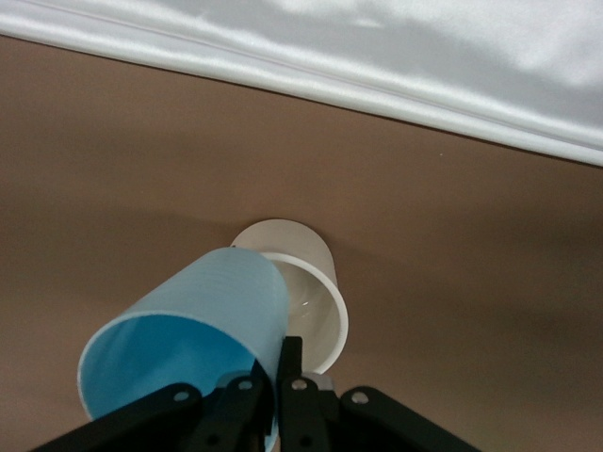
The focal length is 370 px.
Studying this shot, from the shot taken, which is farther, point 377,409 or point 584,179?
point 584,179

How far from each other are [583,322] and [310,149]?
10.58 inches

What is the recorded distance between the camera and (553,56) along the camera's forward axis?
236 mm

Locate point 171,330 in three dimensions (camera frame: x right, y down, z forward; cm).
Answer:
(-6.5, 4.9, 17.9)

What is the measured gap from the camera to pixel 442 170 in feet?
0.870

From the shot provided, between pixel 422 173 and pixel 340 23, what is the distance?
11.7 cm

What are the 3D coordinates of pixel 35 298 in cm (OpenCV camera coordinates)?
(-23.0, 5.8, 30.9)

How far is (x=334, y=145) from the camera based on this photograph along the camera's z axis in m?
0.262

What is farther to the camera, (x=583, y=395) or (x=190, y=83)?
(x=583, y=395)

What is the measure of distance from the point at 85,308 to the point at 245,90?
0.228 m

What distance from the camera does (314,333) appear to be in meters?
0.243

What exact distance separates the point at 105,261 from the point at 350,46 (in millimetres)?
249

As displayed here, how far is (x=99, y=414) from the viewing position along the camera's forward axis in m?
0.135

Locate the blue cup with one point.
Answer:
[188, 330]

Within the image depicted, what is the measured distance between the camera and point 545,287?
0.961 feet

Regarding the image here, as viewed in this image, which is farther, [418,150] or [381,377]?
[381,377]

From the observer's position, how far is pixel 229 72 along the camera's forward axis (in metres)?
0.242

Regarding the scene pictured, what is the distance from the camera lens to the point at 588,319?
11.85 inches
